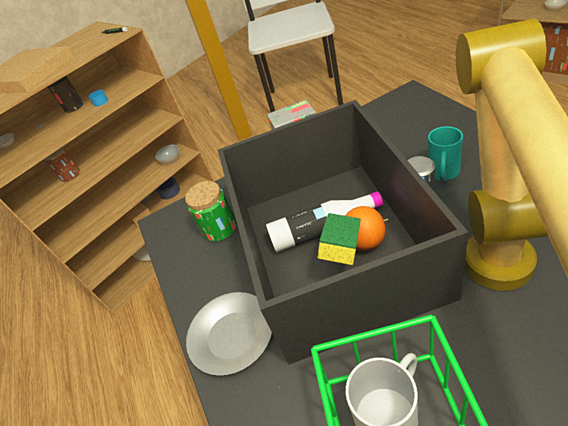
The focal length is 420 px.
Is it more than 40 cm from the camera to the mug at x=383, y=392?
=> yep
I'm trying to figure out if the jar at x=211, y=211 or the sponge at x=339, y=238 is closer to the camera. Which?
=> sponge
Roughly how far is the spot at pixel x=329, y=196 from the plate at x=228, y=334 in the actual scene, in cm? Just the number.
=> 36.8
Estimate how far from the lens the spot at pixel x=388, y=299 is. [cm] Just the number.
=> 62.4
